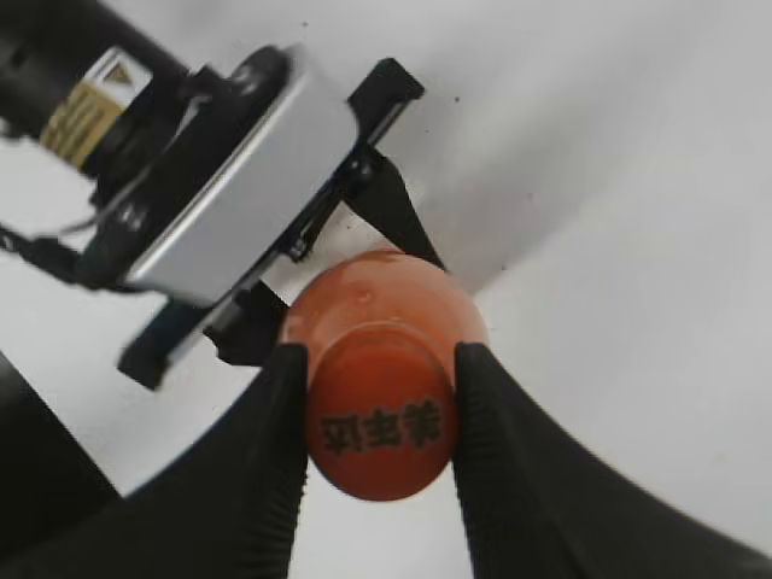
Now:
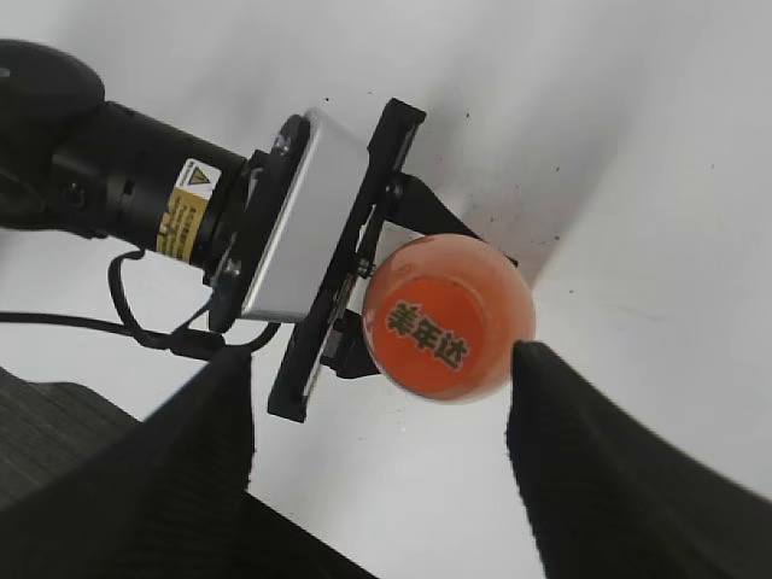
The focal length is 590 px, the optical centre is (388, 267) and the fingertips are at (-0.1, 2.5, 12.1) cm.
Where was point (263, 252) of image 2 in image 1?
[178, 215]
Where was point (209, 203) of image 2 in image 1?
[124, 112]
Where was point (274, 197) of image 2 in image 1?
[215, 151]
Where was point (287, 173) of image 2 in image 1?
[243, 120]
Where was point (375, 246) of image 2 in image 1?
[320, 229]
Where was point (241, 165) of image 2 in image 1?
[181, 78]
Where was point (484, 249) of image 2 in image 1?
[453, 293]
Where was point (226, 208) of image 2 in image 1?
[146, 123]
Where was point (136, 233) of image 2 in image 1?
[18, 111]
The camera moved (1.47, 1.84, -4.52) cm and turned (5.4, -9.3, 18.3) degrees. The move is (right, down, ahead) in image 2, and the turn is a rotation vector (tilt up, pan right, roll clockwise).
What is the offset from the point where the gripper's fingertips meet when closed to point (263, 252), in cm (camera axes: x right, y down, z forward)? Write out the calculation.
In image 1: (178, 215)
Lens distortion: small
With the camera's turn undone = (178, 215) rotated by (-5.4, 9.3, -18.3) degrees = (283, 322)
Disparity in y = 322 - 252 = 70 px
Pixels from centre = 322 - 267 = 55 px
Depth = (focal length · move down - pixels from centre · move ahead) / disparity = (590 · 1.84 - 55 · (-4.52)) / 70 = (1085.6 - (-248.6)) / 70 = 1334.2 / 70 = 19.1 cm
Right of the camera = (x - centre x) · depth / focal length = (263 - 388) · 19.1 / 590 = -4.0 cm
Down from the camera = (y - centre y) · depth / focal length = (252 - 267) · 19.1 / 590 = -0.5 cm
Offset = (right, down, depth) - fingertips = (-4.0, -0.5, 19.1) - (-0.1, 2.5, 12.1) = (-3.9, -3.0, 7.0) cm
Would the fingertips close on that exact spot? no
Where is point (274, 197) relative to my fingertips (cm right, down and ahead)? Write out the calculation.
In image 1: (215, 151)
Lens distortion: small
With the camera's turn undone = (215, 151) rotated by (-5.4, 9.3, -18.3) degrees = (297, 253)
Disparity in y = 253 - 197 = 56 px
Pixels from centre = 253 - 267 = -14 px
Depth = (focal length · move down - pixels from centre · move ahead) / disparity = (590 · 1.84 - (-14) · (-4.52)) / 56 = (1085.6 - 63.28) / 56 = 1022.32 / 56 = 18.3 cm
Right of the camera = (x - centre x) · depth / focal length = (274 - 388) · 18.3 / 590 = -3.5 cm
Down from the camera = (y - centre y) · depth / focal length = (197 - 267) · 18.3 / 590 = -2.2 cm
Offset = (right, down, depth) - fingertips = (-3.5, -2.2, 18.3) - (-0.1, 2.5, 12.1) = (-3.4, -4.7, 6.2) cm
Would the fingertips close on that exact spot? no
